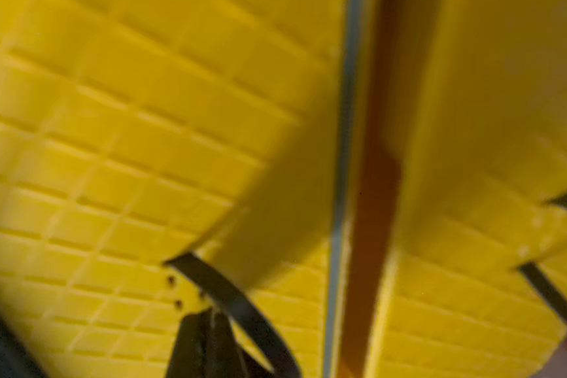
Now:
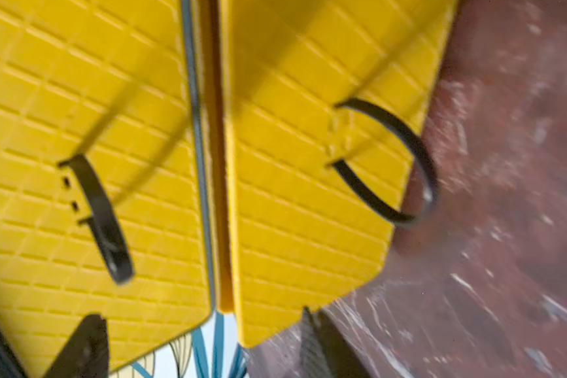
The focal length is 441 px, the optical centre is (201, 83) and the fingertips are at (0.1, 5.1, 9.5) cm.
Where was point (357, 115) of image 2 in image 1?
out of view
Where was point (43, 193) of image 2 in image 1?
[143, 294]
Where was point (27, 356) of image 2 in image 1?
out of view
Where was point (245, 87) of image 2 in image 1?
[435, 192]
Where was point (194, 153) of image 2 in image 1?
[330, 242]
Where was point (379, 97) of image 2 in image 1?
out of view
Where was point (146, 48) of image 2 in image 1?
[289, 126]
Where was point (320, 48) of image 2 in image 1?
[548, 136]
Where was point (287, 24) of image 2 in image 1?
[512, 109]
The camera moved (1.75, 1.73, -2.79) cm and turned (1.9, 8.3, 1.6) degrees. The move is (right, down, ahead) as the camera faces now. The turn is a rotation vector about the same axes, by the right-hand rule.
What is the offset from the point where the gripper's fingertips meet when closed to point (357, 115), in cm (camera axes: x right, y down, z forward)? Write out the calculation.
In image 1: out of view, so can't triangulate
Depth ≈ 12.9 cm
Right of the camera = (x - centre x) * depth / focal length = (357 - 201) * 12.9 / 441 = 4.6 cm
Down from the camera = (y - centre y) * depth / focal length = (115 - 83) * 12.9 / 441 = 0.9 cm
Offset = (right, down, depth) - fingertips = (4.6, 0.9, 12.9) - (0.1, 5.1, 9.5) = (4.5, -4.2, 3.4) cm
Is that point where the fingertips would close? no
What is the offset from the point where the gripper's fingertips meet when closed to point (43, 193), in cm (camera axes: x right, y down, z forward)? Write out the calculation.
In image 1: (143, 294)
Lens distortion: small
With the camera's turn undone = (143, 294) rotated by (-1.9, -8.3, -1.6) degrees = (81, 321)
Disparity in y = 321 - 193 = 128 px
Pixels from centre = 321 - 83 = 238 px
Depth = (focal length * move down - pixels from centre * move ahead) / disparity = (441 * 1.73 - 238 * (-2.79)) / 128 = (762.93 - (-664.02)) / 128 = 1426.95 / 128 = 11.1 cm
Right of the camera ≈ -4.0 cm
Down from the camera ≈ 2.6 cm
Offset = (right, down, depth) - fingertips = (-4.0, 2.6, 11.1) - (0.1, 5.1, 9.5) = (-4.1, -2.5, 1.6) cm
Is that point where the fingertips would close? no
